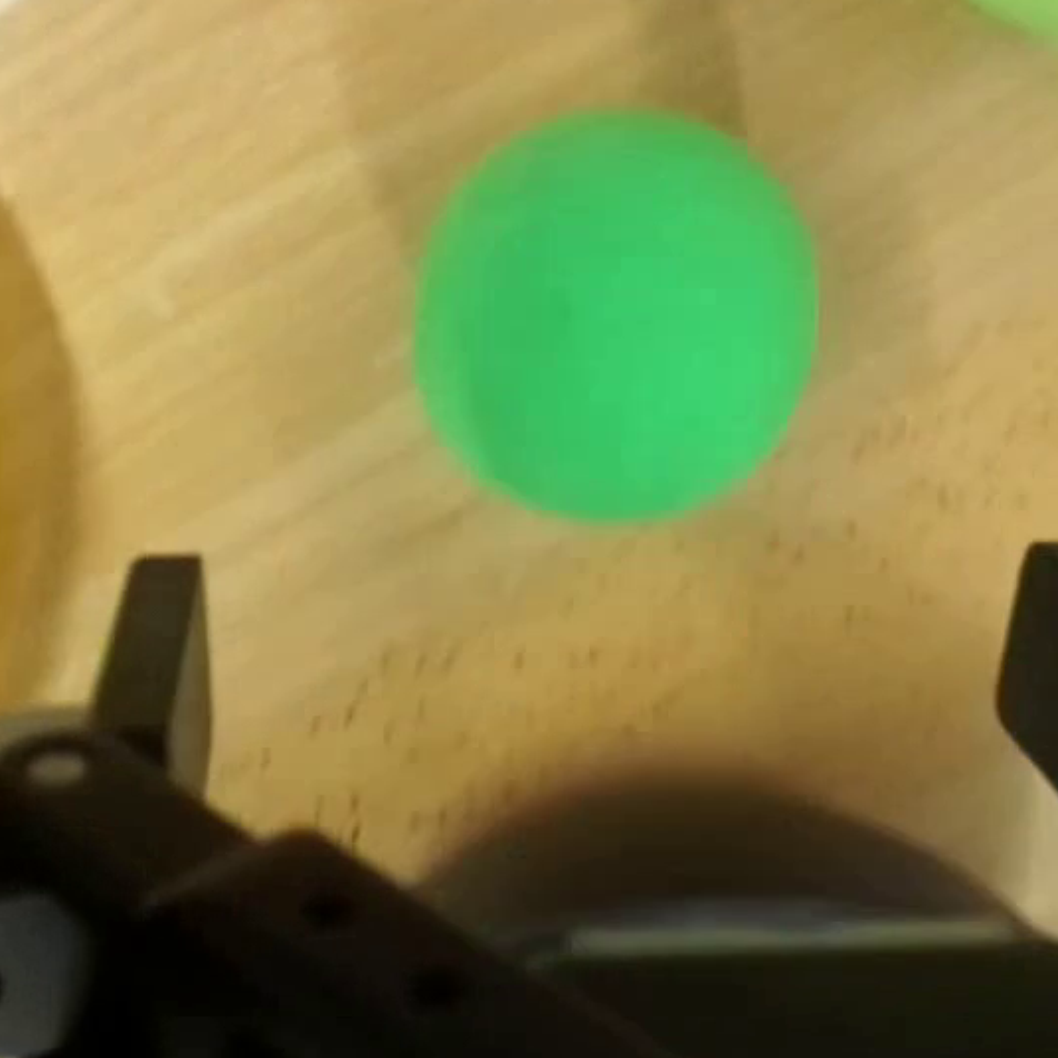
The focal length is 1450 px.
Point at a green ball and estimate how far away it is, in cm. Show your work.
Pixel: (623, 277)
Opposite edges: (418, 317), (817, 317)
Size in the image = 817 − 418 = 399 px
True size ≈ 6.1 cm
Distance = focal length × true size ÷ size in the image = 1450 × 6.1 ÷ 399 = 22.2 cm
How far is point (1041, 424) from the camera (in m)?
0.248
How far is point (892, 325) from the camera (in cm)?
24.1
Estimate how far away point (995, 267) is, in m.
0.235
